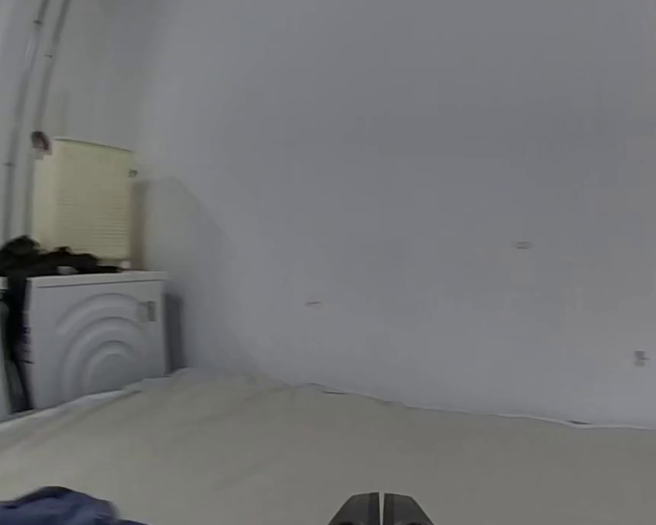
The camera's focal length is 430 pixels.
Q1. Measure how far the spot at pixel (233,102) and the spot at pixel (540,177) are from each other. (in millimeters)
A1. Just about 1152 mm.

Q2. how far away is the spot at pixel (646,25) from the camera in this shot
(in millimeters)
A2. Roughly 899 mm.

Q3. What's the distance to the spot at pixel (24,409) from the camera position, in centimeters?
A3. About 109 cm from the camera.

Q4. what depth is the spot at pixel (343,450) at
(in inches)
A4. Roughly 32 in from the viewpoint.

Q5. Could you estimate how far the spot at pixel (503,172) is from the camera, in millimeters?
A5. It's about 1110 mm away.

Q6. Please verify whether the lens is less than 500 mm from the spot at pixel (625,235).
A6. No.

